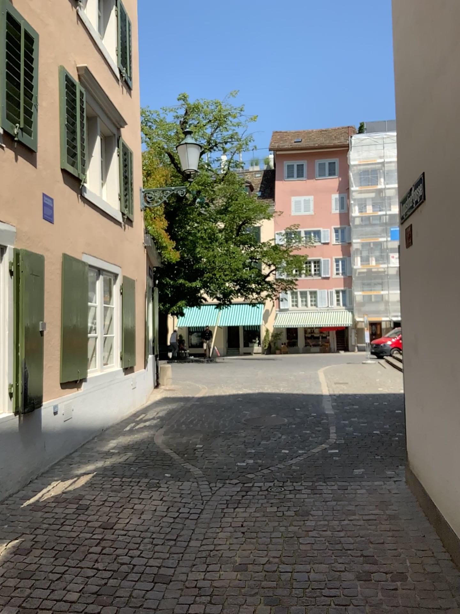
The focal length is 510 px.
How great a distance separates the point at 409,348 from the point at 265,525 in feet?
5.74

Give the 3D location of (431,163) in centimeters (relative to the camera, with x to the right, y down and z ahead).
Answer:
(136, -96, 349)

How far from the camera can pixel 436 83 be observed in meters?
3.29

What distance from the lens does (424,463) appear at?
12.5ft

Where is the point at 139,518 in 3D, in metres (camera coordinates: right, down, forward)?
(-0.73, 1.68, 4.05)

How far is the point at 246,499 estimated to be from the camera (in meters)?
4.40

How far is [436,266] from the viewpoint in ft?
12.1

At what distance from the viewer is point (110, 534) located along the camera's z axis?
12.3 ft

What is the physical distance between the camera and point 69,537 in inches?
146

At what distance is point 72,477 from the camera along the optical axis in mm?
4934

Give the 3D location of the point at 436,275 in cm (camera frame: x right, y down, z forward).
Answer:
(148, -21, 370)

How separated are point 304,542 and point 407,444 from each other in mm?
1204

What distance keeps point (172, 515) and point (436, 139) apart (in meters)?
3.39

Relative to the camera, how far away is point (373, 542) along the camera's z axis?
3475mm

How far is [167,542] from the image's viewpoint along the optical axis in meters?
3.65
